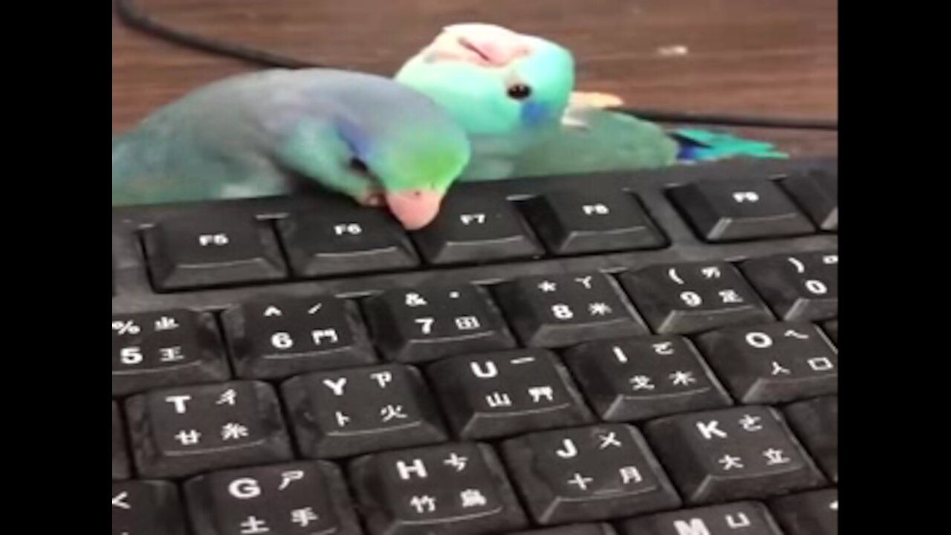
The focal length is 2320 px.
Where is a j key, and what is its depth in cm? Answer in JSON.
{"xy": [588, 475], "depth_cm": 26.8}
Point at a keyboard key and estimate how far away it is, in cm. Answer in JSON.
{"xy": [732, 456], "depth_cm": 27.2}
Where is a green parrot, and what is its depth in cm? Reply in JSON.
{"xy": [544, 112], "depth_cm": 35.2}
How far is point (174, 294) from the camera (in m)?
0.293
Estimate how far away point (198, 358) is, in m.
0.282
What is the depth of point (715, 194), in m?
0.318
